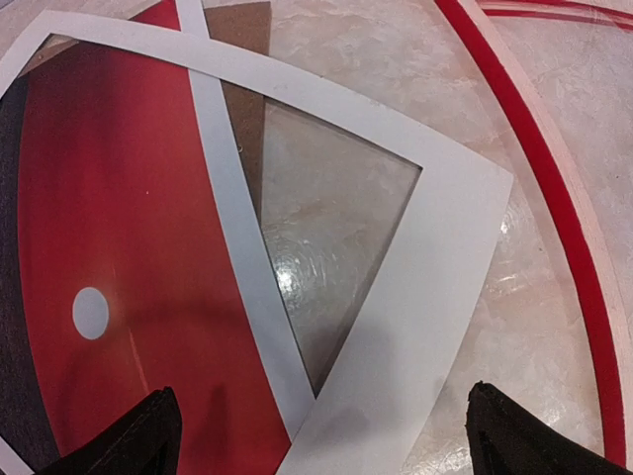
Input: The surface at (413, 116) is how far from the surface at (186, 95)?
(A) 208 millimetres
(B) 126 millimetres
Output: (B) 126 millimetres
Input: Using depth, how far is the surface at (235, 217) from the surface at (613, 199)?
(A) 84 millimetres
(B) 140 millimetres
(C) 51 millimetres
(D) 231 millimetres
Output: (D) 231 millimetres
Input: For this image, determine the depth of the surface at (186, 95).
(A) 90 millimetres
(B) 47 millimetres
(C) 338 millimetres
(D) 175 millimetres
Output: (D) 175 millimetres
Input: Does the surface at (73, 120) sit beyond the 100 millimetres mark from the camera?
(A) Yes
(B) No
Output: (A) Yes
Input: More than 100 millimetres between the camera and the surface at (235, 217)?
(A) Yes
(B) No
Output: (A) Yes
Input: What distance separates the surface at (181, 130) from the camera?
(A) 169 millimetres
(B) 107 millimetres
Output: (A) 169 millimetres
